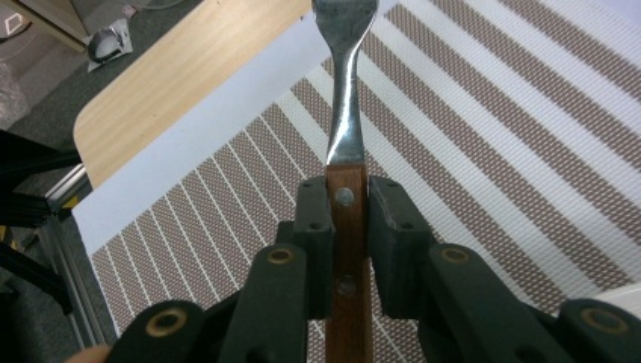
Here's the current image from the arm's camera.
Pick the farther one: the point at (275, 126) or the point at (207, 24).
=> The more distant is the point at (207, 24).
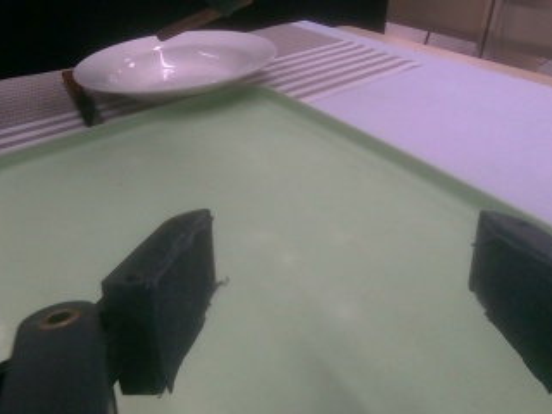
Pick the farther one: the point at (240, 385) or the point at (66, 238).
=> The more distant is the point at (66, 238).
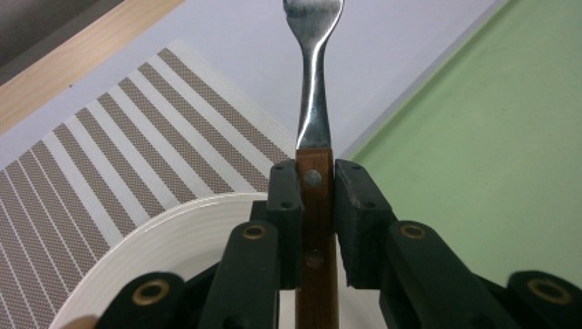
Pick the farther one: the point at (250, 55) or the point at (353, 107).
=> The more distant is the point at (250, 55).
